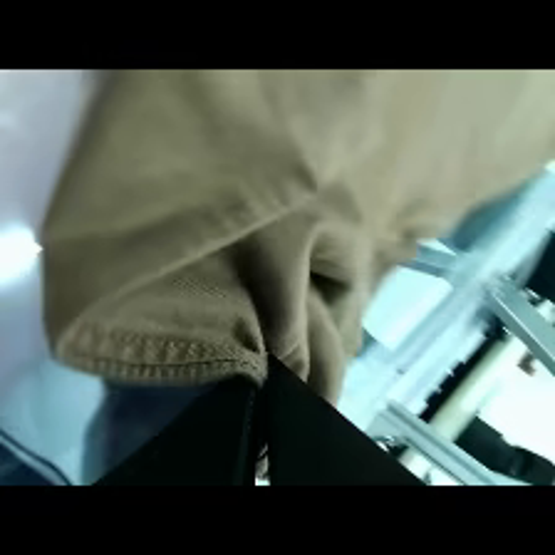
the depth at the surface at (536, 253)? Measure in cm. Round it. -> about 68cm
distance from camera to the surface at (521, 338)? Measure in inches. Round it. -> about 22in
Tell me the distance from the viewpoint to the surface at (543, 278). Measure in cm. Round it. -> about 72cm
